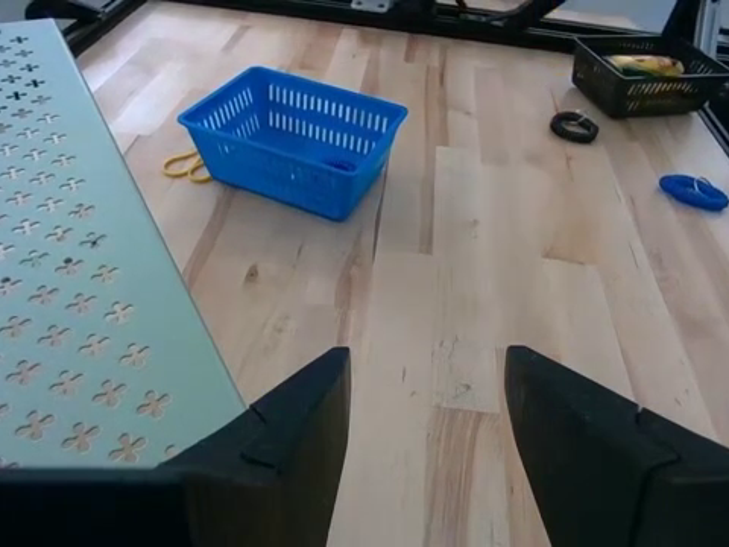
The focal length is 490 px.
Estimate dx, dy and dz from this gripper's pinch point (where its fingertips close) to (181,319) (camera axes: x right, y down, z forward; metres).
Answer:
(-0.064, -0.008, 0.024)

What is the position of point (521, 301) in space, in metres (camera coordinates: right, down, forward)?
(0.112, 0.020, 0.345)

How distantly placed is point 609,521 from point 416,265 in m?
0.301

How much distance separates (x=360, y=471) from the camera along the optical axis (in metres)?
0.258

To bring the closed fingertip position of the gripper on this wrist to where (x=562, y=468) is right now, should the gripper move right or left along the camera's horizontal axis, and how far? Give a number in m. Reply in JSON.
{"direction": "right", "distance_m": 0.017}

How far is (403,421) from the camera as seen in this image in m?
0.278

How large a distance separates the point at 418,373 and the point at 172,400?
20.2 cm

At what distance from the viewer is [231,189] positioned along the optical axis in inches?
16.14

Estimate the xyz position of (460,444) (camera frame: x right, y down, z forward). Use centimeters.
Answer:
(5.4, 9.5, 27.0)

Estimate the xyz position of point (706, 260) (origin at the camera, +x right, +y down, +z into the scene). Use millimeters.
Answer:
(281, -11, 388)

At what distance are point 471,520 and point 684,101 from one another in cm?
53.8

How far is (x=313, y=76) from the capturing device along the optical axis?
557mm

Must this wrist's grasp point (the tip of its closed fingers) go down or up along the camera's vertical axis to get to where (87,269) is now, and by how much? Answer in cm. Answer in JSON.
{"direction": "up", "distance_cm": 2.1}

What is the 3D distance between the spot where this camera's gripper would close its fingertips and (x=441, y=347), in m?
0.211

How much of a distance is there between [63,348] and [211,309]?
203mm

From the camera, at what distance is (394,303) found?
13.27 inches

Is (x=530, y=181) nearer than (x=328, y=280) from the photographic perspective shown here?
No

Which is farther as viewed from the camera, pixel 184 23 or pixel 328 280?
pixel 184 23

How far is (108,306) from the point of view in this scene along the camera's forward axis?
5.27 inches

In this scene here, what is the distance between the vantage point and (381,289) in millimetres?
345

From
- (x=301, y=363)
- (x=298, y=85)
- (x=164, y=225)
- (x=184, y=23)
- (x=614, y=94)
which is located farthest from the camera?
(x=184, y=23)

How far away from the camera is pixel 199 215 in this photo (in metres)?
0.386

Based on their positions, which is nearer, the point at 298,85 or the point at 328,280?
the point at 328,280

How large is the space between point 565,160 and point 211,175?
0.330m

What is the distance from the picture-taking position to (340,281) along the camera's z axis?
0.347m

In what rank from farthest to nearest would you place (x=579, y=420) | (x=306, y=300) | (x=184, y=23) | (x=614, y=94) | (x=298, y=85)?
(x=184, y=23)
(x=614, y=94)
(x=298, y=85)
(x=306, y=300)
(x=579, y=420)

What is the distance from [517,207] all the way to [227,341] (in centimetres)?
26.3
